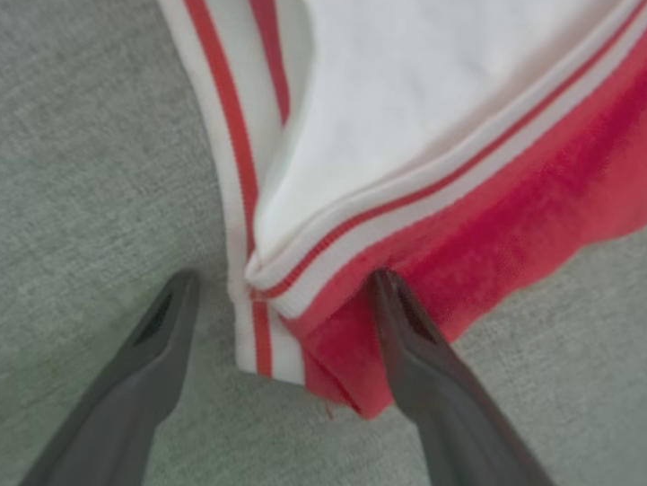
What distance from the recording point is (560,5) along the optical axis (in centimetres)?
9.5

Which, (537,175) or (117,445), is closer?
(117,445)

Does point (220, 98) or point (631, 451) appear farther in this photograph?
point (631, 451)

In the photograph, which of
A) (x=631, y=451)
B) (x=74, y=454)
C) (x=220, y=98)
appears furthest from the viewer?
(x=631, y=451)

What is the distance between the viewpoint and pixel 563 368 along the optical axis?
0.408 feet

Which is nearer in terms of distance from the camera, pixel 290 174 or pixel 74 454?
pixel 74 454

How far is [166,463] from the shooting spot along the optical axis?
0.10 metres

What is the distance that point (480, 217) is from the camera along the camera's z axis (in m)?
0.10

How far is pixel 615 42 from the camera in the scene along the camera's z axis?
0.10m

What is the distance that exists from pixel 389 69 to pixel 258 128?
0.03m

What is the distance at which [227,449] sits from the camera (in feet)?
0.35

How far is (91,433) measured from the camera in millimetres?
61

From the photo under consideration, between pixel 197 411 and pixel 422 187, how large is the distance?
0.241ft

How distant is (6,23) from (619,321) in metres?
0.16

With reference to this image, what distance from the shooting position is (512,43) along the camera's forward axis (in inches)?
3.74

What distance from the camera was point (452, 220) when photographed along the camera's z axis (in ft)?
0.34

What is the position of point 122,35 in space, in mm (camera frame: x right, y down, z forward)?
(-37, -39, 78)

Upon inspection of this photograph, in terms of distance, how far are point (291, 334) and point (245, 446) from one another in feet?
0.11

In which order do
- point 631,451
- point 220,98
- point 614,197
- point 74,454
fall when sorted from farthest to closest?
1. point 631,451
2. point 614,197
3. point 220,98
4. point 74,454

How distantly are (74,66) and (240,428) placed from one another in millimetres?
89

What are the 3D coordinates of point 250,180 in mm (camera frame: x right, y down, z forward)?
(-15, -13, 90)

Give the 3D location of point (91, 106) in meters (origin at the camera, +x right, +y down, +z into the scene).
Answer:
(-0.044, -0.026, 0.079)

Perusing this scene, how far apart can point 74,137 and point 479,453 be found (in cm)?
8.7
